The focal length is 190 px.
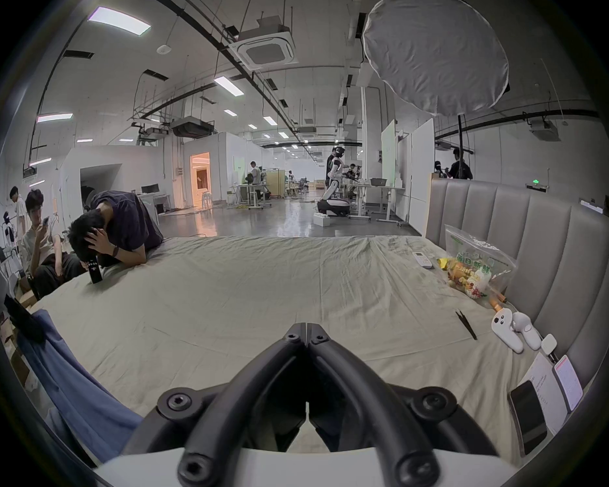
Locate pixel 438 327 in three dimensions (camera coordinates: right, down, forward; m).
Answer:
(0.310, 0.194, 0.326)

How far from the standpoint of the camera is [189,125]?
493.2cm

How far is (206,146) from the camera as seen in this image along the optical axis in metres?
6.137

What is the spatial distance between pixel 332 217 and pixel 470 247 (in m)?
3.688

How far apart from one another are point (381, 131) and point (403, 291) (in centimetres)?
612.3

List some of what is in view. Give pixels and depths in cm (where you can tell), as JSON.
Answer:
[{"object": "grey headboard", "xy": [535, 249]}, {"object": "remote", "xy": [420, 259], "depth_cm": 65.2}, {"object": "snack bag", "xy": [475, 265]}, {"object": "shirt", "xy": [72, 384]}]

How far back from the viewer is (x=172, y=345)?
0.295 m

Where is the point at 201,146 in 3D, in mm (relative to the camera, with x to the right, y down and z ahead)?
(-4225, -3943, 6149)

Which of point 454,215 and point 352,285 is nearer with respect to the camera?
point 352,285

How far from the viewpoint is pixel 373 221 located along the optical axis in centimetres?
356.8

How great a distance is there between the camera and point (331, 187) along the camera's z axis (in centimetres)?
392.3

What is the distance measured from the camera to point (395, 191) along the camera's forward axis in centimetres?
383.3

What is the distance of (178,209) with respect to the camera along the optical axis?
6.185 metres

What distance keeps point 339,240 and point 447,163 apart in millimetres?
8615

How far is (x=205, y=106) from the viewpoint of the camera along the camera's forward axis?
523.3cm

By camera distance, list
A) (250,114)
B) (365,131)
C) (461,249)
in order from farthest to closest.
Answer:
(250,114) > (365,131) > (461,249)

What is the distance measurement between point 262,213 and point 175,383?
15.827ft

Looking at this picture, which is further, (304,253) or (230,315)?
(304,253)
